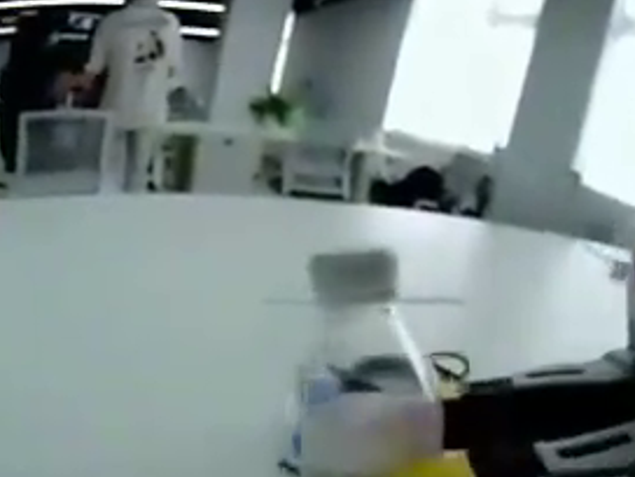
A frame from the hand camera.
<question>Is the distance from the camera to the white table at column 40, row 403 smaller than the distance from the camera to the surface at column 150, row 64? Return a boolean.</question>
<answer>True</answer>
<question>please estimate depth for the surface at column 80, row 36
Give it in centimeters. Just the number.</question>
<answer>266.5</answer>
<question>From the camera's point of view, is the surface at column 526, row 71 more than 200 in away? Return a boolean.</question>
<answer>False</answer>
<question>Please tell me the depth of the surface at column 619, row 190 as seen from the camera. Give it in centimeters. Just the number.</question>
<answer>245.5</answer>
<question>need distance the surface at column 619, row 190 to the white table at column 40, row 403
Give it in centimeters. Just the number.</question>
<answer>289.1</answer>
